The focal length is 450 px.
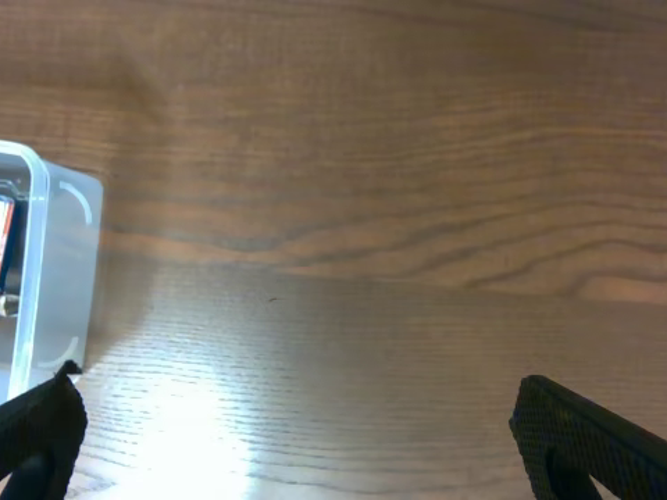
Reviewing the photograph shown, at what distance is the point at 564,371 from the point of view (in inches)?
13.64

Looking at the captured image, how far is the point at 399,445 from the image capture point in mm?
347

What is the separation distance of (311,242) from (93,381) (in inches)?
8.08

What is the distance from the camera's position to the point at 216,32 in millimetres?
328

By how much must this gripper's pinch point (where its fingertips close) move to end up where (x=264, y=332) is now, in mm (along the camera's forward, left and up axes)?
(247, 44, -29)

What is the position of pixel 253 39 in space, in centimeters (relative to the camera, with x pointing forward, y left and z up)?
(32.9, 6.0, 15.6)

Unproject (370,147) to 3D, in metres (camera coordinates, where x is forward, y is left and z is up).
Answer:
(0.335, -0.026, 0.075)

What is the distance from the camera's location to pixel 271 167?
0.34 metres

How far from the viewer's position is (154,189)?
33.4cm

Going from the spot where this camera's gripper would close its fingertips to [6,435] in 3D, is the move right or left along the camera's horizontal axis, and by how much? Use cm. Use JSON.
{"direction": "left", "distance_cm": 4.5}

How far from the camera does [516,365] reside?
0.35m

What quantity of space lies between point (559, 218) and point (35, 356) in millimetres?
362

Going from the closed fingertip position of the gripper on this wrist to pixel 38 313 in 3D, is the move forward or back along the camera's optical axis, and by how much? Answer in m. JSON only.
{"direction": "forward", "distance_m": 0.157}

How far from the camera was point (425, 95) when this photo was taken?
0.33 meters

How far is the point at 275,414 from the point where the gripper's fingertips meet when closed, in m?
0.27

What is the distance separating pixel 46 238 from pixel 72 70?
15.5cm

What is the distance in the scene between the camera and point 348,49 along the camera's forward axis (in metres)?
0.33

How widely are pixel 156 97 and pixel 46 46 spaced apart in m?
0.10

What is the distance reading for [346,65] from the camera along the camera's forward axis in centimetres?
33.1

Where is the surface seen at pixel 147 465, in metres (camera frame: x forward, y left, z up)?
(0.345, 0.147, -0.172)

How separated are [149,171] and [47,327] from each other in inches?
5.21

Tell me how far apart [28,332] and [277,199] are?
18.3 cm
